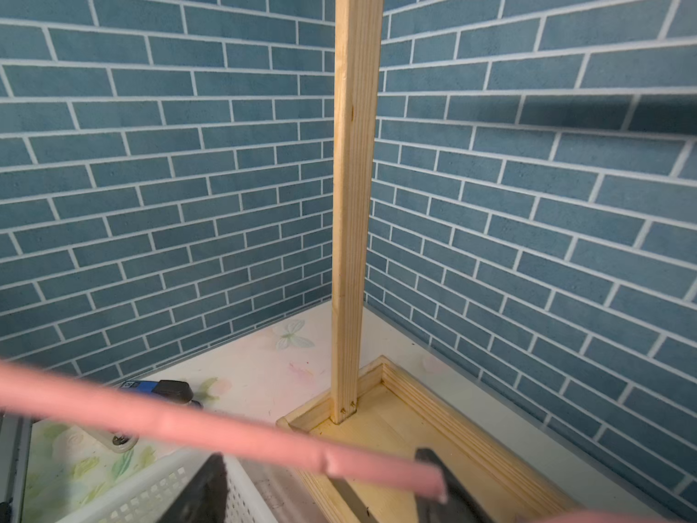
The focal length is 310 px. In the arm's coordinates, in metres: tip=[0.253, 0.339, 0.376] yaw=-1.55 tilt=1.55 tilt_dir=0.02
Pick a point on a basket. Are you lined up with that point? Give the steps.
Basket: pixel (113, 522)
Spot straight below the gripper: (314, 463)
Error right in the image ≈ -0.216 m
Error up in the image ≈ 0.125 m (as if seen from straight overhead; perspective puts the point's pixel below the landing spot)
Image right, in the arm's axes = (cos(yaw), sin(yaw)) = (cos(-1.55), sin(-1.55)) = (0.021, -1.000)
Image up, in the arm's axes = (-sin(yaw), cos(yaw)) = (1.000, 0.021)
Move = error right × image right + error up × image up = -0.216 × (0.021, -1.000) + 0.125 × (1.000, 0.021) = (0.120, 0.219) m
Target = tip + move = (0.253, 0.339) + (0.120, 0.219) = (0.373, 0.558) m
Length of the move = √(0.120² + 0.219²) = 0.250 m
Lined up (within 0.02 m)? 0.250 ≥ 0.02, so no
